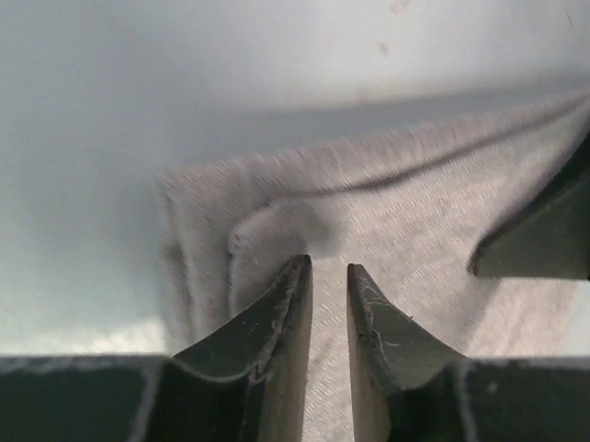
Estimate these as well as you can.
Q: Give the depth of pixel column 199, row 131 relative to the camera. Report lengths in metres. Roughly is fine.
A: 0.12
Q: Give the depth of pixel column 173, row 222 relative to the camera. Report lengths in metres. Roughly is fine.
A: 0.13
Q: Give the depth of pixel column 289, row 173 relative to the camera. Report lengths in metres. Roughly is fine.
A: 0.14
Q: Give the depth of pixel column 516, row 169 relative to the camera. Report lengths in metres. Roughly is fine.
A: 0.20
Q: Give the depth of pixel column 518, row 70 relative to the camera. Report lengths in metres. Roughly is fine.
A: 0.18
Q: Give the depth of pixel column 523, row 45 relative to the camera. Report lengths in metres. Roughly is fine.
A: 0.18
